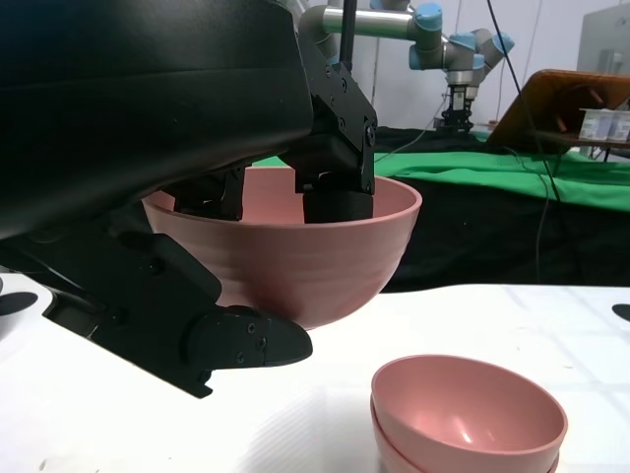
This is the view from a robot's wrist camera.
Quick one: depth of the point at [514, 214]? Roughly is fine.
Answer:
83 centimetres.
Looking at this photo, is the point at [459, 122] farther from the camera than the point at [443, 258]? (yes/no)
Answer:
Yes.
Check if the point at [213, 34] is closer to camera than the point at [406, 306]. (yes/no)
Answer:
Yes.
